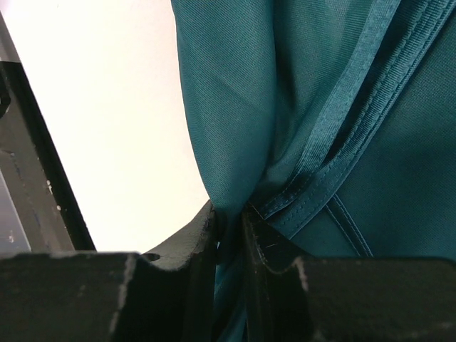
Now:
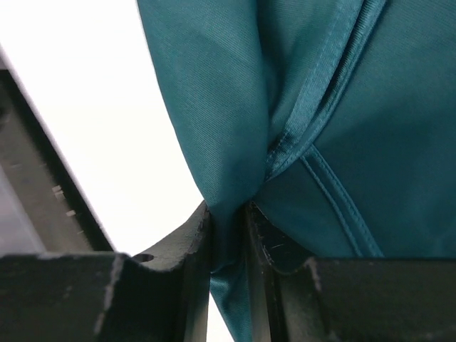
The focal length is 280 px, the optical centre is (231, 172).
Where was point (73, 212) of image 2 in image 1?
[59, 208]
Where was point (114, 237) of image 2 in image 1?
[95, 238]
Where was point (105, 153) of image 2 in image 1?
[96, 159]
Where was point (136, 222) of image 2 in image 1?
[117, 228]
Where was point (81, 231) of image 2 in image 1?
[64, 227]
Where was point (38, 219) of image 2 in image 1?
[24, 209]
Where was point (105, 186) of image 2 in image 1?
[93, 189]
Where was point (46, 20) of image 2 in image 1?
[58, 28]
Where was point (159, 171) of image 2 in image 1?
[144, 185]
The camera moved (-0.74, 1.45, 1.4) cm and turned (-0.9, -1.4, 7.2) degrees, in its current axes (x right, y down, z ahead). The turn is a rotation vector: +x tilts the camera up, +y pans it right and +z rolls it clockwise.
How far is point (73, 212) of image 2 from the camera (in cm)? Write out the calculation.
Same point in image 1: (59, 208)
Lens distortion: small
Without the rotation = (59, 208) rotated by (0.9, 1.4, -7.2) degrees = (74, 224)
Disparity in y = 224 - 212 = 12 px
Pixels from centre = 224 - 172 = 52 px
Depth = (focal length * move down - pixels from centre * move ahead) / disparity = (280 * 1.45 - 52 * 1.4) / 12 = (406 - 72.8) / 12 = 333.2 / 12 = 27.8 cm
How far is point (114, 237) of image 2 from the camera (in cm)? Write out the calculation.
Same point in image 1: (95, 238)
Lens distortion: small
Without the rotation = (95, 238) rotated by (0.9, 1.4, -7.2) degrees = (113, 249)
Disparity in y = 249 - 237 = 12 px
Pixels from centre = 249 - 172 = 77 px
Depth = (focal length * move down - pixels from centre * move ahead) / disparity = (280 * 1.45 - 77 * 1.4) / 12 = (406 - 107.8) / 12 = 298.2 / 12 = 24.8 cm
